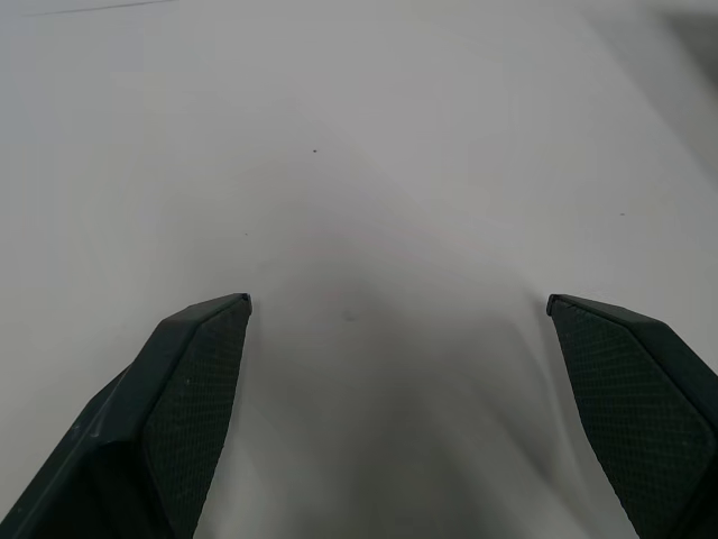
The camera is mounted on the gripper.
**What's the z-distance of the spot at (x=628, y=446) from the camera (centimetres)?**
Roughly 7.0 centimetres from the viewpoint.

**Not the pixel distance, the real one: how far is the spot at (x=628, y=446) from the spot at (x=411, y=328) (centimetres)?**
5.0 centimetres

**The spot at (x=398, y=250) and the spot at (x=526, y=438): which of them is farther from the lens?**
the spot at (x=398, y=250)

